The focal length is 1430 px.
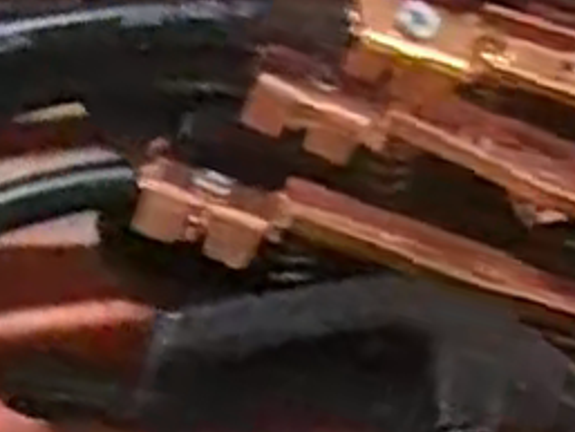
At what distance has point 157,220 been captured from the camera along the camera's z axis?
0.25 meters

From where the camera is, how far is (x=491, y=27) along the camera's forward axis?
26.8 cm

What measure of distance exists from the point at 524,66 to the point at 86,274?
0.10m

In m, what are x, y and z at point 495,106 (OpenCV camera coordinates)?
(0.040, -0.021, 0.275)

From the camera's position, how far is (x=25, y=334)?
0.29 metres

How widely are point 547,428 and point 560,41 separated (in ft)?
0.25

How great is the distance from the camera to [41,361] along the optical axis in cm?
29.5

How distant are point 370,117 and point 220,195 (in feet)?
0.10

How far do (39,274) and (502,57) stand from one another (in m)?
0.11

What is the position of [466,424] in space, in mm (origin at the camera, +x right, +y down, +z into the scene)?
(31, 36, 243)

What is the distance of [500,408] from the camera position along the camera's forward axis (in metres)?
0.24

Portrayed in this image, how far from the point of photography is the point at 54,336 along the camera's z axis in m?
0.30

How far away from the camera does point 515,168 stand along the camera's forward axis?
0.872 feet

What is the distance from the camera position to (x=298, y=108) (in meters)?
0.26

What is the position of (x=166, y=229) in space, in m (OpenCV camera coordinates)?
(-0.022, 0.002, 0.255)

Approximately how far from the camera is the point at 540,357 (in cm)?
24.6

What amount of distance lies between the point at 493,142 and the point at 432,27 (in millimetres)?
25
